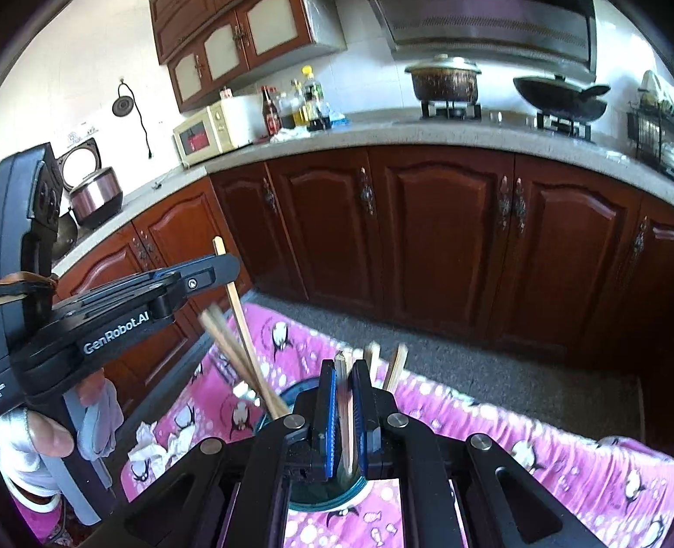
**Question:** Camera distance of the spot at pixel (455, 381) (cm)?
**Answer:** I'd estimate 84.1 cm.

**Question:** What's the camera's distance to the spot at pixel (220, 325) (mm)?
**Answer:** 189 mm, roughly.

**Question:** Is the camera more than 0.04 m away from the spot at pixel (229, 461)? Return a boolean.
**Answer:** true

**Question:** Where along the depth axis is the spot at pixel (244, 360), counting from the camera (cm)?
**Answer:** 20.4 cm, roughly.

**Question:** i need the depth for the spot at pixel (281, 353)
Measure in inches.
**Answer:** The camera is 15.5 in from the spot at pixel (281, 353).

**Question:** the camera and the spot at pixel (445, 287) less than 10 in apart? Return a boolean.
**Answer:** false

